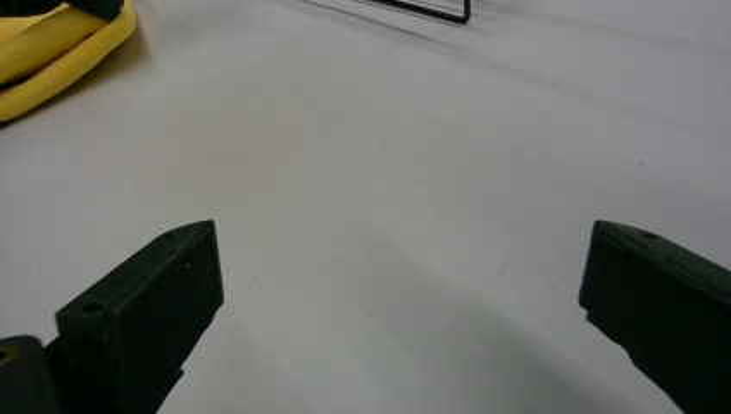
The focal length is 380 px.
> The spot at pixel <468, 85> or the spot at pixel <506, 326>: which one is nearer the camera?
the spot at pixel <506, 326>
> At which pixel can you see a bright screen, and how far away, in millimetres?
bright screen not found
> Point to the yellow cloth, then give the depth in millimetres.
<50, 52>, 306 millimetres
